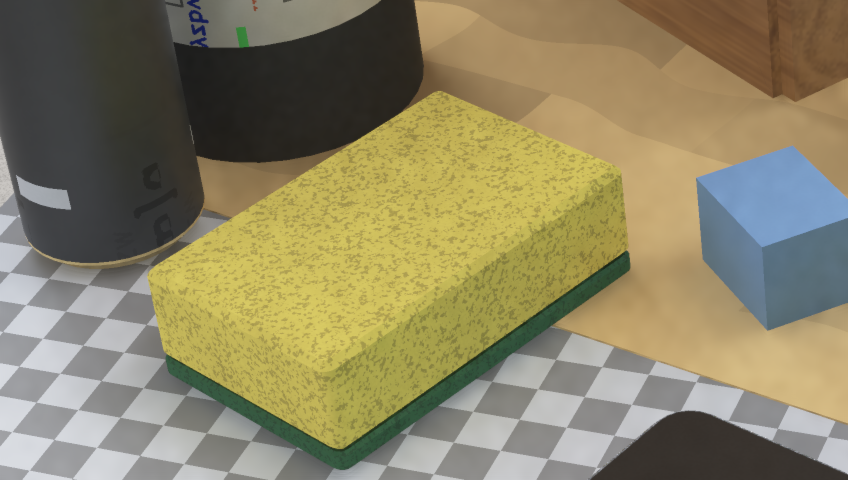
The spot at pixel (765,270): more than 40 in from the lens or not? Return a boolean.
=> false
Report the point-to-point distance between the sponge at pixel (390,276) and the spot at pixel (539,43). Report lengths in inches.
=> 7
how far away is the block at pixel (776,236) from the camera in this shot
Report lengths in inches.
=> 28
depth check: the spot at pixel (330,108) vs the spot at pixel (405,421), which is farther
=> spot at pixel (330,108)
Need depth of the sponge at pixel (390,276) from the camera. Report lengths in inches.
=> 28
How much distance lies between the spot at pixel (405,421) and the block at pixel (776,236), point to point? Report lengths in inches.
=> 4
